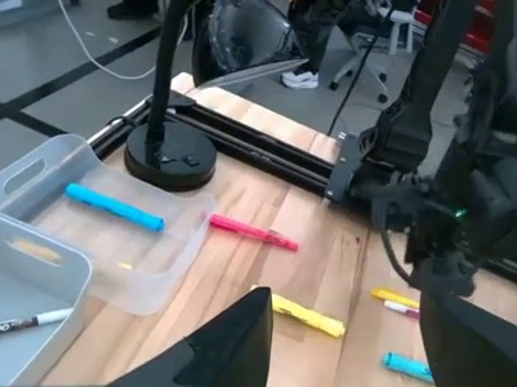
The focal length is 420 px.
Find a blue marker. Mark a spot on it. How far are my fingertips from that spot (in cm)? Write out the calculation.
Where the fingertips would meet: at (350, 309), depth ≈ 11.0 cm
Blue marker: at (78, 192), depth ≈ 49.3 cm
Ahead = object depth - fingertip depth = 49.3 - 11.0 = 38.3 cm
Right of the fingertips ≈ -28.8 cm
Down from the fingertips ≈ -7.1 cm
Straight-line distance = √(ahead² + right² + down²) = √(38.3² + (-28.8)² + (-7.1)²) = 48.4 cm
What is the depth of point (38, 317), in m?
0.392
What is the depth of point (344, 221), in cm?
65.5
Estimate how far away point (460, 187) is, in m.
0.406
